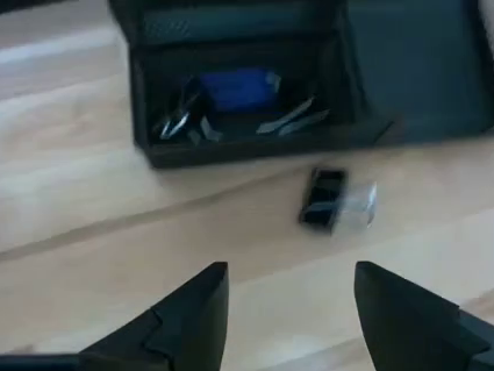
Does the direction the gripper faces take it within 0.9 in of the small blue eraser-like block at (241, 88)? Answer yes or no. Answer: No.
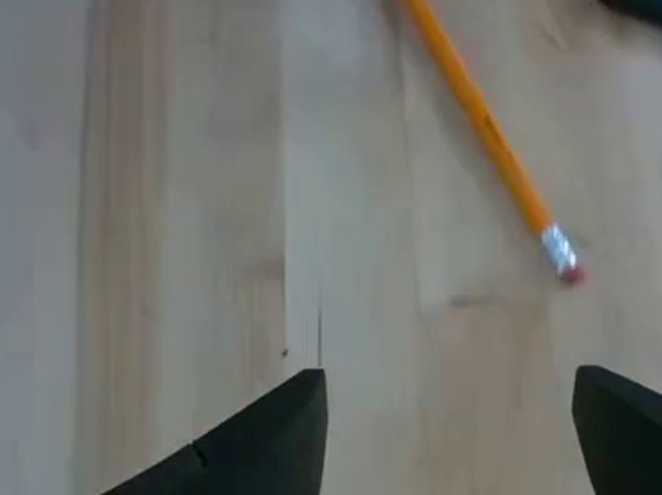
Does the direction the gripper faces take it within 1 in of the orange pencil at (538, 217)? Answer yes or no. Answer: No.
